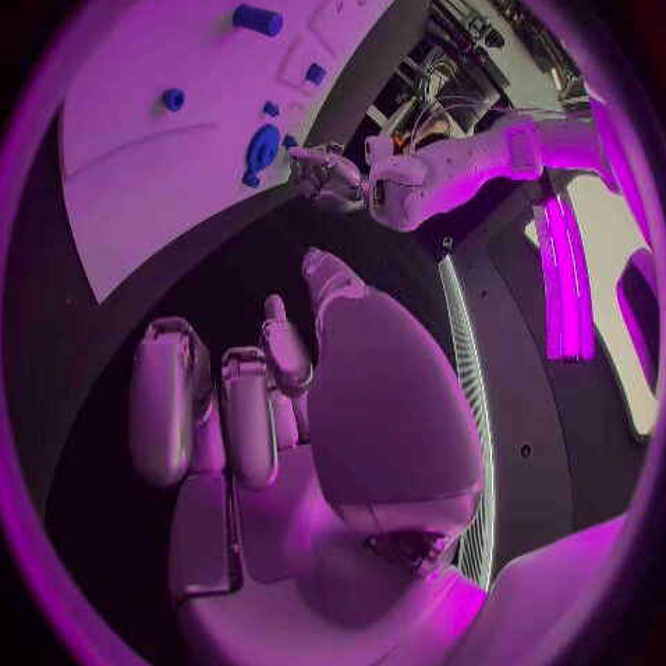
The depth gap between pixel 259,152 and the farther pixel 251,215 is 13.7 centimeters.
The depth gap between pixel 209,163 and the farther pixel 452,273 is 223.8 centimeters.
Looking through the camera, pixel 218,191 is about 19.0 centimeters away.
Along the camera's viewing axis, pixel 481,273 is 193.9 centimeters out.
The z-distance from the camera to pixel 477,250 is 219.9 centimeters.
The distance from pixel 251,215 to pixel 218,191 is 15.3 centimeters.
